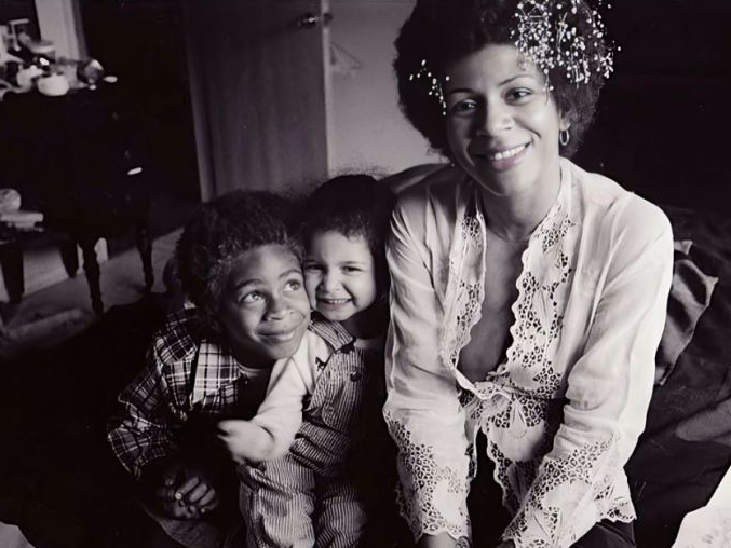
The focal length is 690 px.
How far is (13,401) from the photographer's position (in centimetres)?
103

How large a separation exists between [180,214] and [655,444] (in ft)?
2.64

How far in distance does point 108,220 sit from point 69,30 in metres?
0.29

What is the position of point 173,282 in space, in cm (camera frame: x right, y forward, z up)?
(-29, 105, -1)

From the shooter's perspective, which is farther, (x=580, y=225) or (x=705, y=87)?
(x=705, y=87)

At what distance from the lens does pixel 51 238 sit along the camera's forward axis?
1.12 m

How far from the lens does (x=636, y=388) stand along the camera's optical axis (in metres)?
0.72

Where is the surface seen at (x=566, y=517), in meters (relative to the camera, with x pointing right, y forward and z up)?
(0.21, 0.74, -0.26)

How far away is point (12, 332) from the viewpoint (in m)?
1.10

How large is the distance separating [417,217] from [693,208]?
0.62 m

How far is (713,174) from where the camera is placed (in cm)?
118

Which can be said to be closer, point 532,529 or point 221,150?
point 532,529

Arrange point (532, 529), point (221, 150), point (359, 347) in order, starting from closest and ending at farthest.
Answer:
point (532, 529)
point (359, 347)
point (221, 150)

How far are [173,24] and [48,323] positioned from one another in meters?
0.52

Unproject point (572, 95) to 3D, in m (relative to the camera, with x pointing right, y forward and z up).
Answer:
(0.22, 0.74, 0.19)

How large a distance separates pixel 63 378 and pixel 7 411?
3.8 inches

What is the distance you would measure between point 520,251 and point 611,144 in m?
0.41

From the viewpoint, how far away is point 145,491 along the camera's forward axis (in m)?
0.87

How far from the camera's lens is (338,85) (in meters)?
1.08

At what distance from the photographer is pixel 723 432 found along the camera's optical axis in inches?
41.7

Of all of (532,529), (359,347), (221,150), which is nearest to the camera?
(532,529)

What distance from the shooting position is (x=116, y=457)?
0.94 m

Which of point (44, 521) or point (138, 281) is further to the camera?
point (138, 281)
